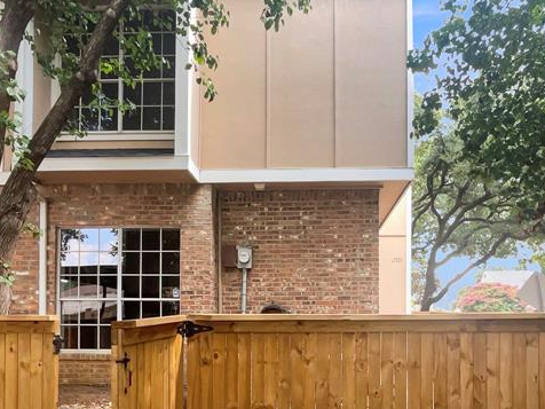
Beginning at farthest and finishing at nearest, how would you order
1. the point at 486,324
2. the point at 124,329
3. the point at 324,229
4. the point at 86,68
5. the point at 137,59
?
the point at 324,229
the point at 137,59
the point at 86,68
the point at 486,324
the point at 124,329

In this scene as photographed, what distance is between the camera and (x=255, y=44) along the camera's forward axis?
9713 millimetres

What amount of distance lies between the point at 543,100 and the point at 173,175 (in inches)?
217

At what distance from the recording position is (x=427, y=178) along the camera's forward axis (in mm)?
19644

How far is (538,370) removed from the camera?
4476 mm

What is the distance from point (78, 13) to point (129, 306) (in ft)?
14.7

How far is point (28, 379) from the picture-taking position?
485cm

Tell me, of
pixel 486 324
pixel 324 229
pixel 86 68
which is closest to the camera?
pixel 486 324

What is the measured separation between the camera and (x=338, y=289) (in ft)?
29.7

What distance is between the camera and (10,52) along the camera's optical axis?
575 cm

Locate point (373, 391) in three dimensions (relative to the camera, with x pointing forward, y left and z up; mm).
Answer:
(4531, -864, -1592)

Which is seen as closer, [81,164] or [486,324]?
[486,324]

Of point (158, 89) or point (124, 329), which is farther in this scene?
point (158, 89)

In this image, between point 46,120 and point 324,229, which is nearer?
point 46,120

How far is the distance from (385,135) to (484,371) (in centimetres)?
530

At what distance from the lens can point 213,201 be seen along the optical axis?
9.38 meters

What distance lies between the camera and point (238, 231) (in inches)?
374

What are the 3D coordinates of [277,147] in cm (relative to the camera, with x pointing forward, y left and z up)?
(932, -11, 89)

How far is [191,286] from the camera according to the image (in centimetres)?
901

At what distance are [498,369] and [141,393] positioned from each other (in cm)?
292

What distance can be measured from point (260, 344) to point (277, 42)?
6310mm

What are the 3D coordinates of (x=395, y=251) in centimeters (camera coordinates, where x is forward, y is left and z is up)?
(1437, -324, -127)

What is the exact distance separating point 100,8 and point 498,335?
21.4ft
